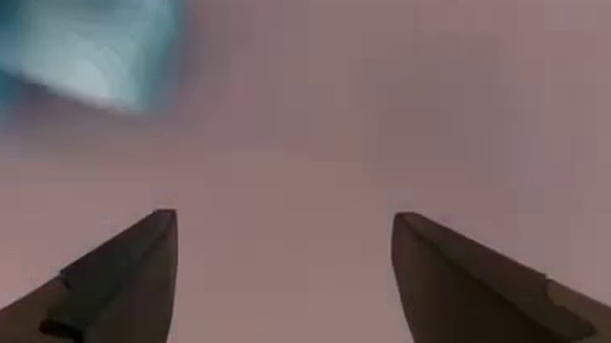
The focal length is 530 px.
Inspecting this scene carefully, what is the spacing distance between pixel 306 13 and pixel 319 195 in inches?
1.82

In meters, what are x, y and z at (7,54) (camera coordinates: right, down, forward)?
(-0.075, -0.029, 0.122)

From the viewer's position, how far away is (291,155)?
138mm

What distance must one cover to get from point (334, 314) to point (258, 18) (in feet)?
0.26

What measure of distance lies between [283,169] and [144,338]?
0.223ft

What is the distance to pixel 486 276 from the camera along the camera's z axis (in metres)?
0.08

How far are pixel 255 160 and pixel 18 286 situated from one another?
8.6 centimetres

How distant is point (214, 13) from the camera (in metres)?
0.13

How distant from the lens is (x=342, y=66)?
0.13m

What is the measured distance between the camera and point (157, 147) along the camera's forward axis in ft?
0.46

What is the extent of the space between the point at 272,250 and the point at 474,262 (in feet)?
0.22

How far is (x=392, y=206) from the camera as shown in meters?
0.14

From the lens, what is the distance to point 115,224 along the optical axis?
147mm

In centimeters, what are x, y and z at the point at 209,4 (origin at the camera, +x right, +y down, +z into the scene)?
(-2.5, -4.4, 13.4)

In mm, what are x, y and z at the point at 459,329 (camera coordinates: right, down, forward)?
(23, 24, 85)

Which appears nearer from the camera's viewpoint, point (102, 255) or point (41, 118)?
point (102, 255)

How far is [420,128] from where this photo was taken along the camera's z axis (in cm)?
13.4

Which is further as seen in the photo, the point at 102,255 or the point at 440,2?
the point at 440,2

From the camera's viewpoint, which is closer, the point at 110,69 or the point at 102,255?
the point at 102,255

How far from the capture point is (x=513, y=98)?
132mm

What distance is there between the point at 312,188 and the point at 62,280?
79mm
